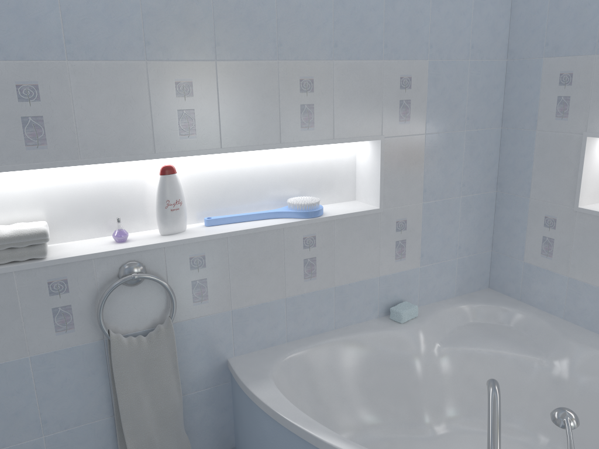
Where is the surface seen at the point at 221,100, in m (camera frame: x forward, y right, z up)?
(1.95, -0.29, 0.47)

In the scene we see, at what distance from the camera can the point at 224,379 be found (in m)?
2.23

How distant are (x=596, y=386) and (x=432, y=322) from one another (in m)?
0.73

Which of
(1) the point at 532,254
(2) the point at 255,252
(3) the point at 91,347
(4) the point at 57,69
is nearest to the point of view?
(4) the point at 57,69

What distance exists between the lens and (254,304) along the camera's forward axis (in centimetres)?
222

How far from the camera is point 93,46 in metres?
1.71

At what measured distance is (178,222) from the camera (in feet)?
6.78

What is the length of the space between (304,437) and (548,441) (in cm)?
117

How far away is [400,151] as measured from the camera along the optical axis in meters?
2.40

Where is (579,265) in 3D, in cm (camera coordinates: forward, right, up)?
(239, 129, -19)

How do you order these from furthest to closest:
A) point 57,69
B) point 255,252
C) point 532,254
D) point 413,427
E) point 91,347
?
point 532,254, point 413,427, point 255,252, point 91,347, point 57,69

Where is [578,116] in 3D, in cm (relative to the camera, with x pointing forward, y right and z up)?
(229, 123, 48)

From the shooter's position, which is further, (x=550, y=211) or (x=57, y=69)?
(x=550, y=211)

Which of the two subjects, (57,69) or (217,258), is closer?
(57,69)

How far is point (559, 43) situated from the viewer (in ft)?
7.62

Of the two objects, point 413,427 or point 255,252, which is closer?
point 255,252

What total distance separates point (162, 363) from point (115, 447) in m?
0.41

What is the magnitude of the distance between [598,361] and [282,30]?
1.89m

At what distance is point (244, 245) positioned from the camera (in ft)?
7.01

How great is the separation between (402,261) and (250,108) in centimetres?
109

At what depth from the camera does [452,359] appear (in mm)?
2439

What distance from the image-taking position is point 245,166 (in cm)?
227

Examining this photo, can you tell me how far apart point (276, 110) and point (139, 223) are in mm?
716
